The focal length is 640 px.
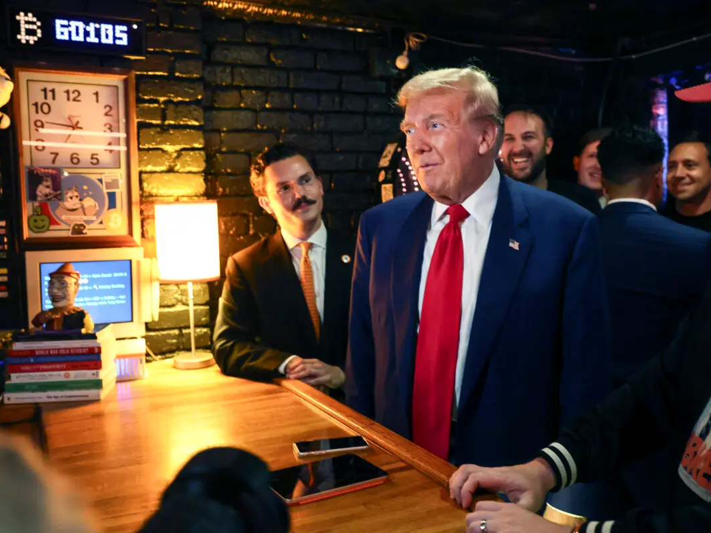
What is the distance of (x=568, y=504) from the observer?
9.34 feet

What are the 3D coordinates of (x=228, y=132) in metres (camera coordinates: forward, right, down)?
(3.40, -0.67, -0.71)

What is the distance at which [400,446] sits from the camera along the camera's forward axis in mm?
1583

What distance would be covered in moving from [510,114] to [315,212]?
4.50ft

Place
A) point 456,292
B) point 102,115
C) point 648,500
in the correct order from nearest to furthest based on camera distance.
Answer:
point 456,292 → point 648,500 → point 102,115

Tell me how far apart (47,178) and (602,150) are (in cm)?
244

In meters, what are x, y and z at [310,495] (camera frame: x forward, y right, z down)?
(1.29, -0.09, 0.46)

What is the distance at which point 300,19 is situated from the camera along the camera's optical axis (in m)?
3.46

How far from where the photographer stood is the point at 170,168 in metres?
3.18

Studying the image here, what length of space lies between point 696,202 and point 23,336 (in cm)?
338

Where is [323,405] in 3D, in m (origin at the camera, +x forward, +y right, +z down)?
(2.01, -0.10, 0.43)

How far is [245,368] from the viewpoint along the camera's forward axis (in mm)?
2521

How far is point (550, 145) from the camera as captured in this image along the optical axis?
3575mm

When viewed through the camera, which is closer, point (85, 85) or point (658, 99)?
point (85, 85)

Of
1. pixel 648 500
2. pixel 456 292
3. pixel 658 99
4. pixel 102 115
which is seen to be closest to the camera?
pixel 456 292

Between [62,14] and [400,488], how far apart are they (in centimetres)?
255

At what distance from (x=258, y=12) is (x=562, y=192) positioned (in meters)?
1.86

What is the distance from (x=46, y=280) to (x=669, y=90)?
404cm

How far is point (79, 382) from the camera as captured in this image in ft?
7.42

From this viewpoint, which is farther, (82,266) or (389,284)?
(82,266)

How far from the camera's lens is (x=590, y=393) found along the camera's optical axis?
1.71 metres

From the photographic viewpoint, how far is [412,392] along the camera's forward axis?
5.94 ft
